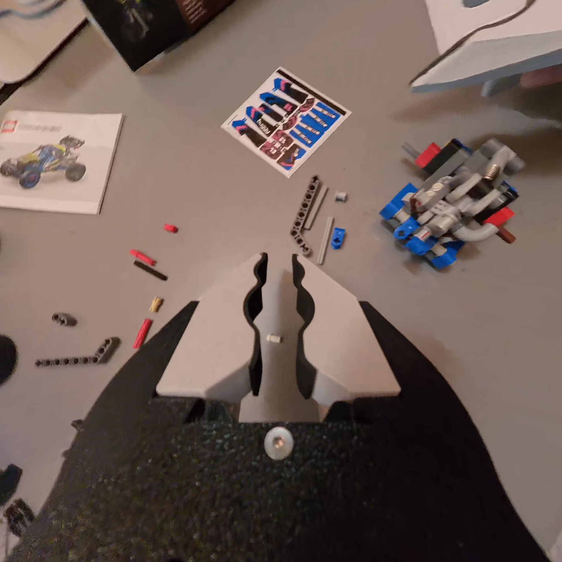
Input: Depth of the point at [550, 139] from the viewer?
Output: About 18 cm
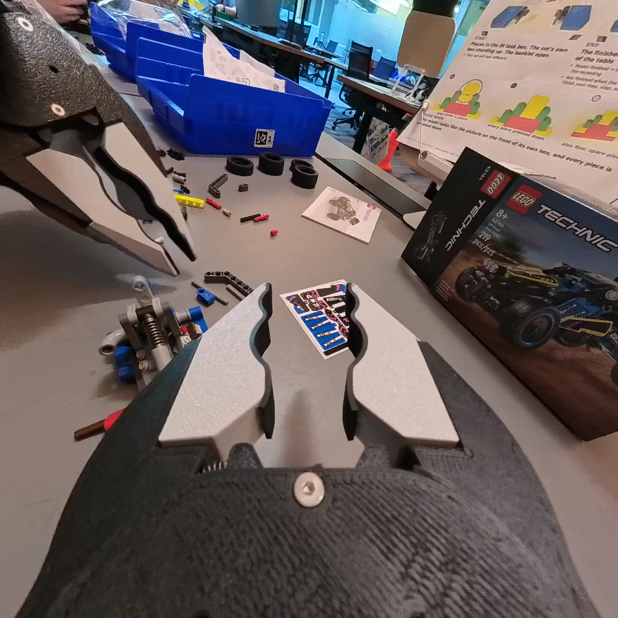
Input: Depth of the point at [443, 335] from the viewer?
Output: About 27 cm
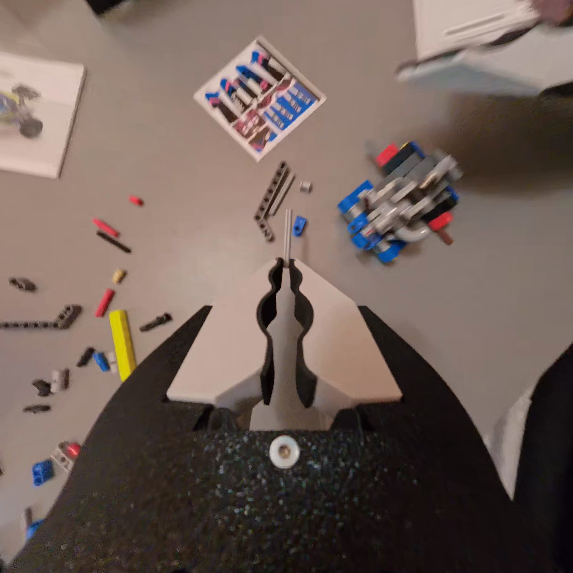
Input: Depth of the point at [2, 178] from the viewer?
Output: About 21 cm
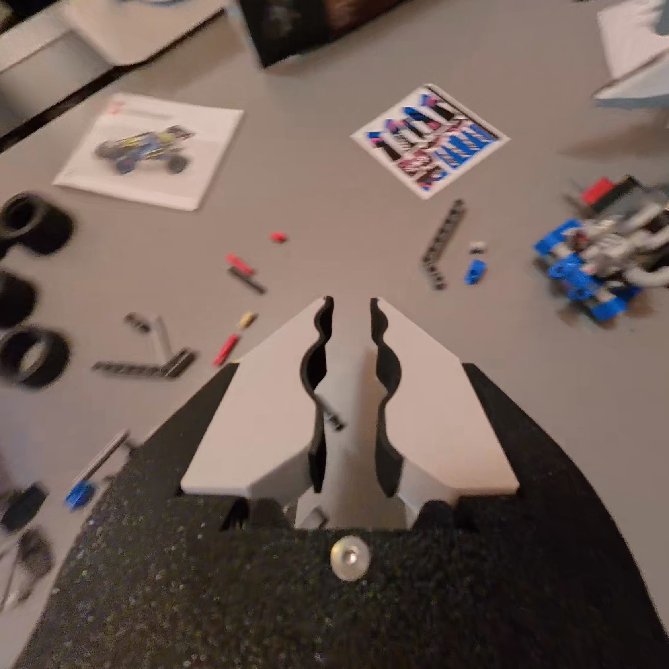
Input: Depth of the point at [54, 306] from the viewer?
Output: About 25 cm
